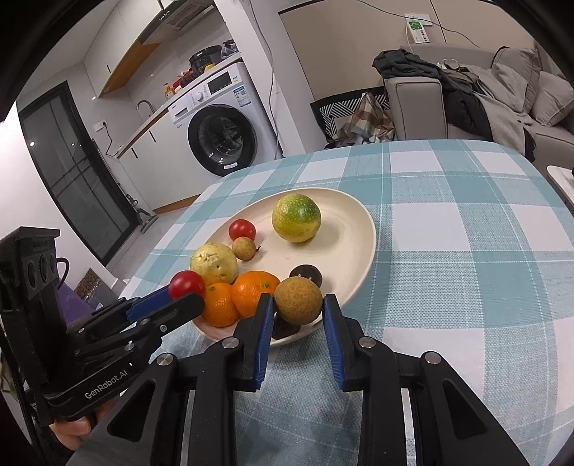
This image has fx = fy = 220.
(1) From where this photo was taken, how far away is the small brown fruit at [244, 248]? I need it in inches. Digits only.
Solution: 8.8
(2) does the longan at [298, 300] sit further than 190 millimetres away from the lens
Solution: nope
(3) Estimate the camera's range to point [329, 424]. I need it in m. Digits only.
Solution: 0.102
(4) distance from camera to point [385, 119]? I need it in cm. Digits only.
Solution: 123.3
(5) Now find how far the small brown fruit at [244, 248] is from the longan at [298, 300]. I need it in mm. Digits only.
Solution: 127
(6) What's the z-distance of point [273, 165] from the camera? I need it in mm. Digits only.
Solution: 452
